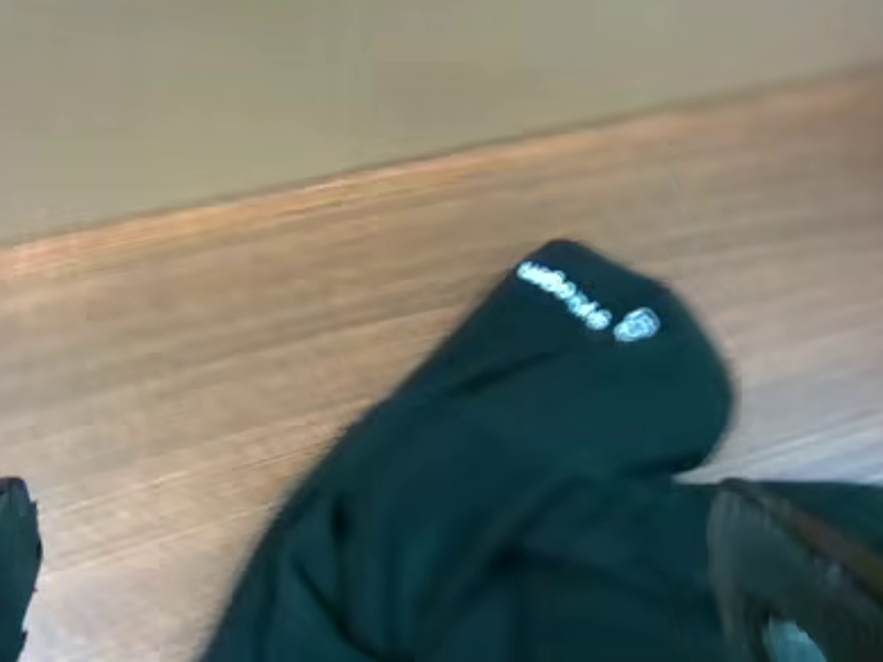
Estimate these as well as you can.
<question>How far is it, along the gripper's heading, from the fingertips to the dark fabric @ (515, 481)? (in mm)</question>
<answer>159 mm.</answer>
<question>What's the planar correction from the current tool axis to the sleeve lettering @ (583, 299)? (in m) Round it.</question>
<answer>0.10 m right, then 0.11 m down.</answer>
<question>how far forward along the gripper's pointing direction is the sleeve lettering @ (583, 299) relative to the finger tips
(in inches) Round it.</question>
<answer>10 in.</answer>
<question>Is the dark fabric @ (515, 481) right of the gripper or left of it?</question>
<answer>Right.</answer>
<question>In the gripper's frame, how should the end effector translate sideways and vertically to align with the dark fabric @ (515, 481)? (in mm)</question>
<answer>56 mm right, then 143 mm down.</answer>
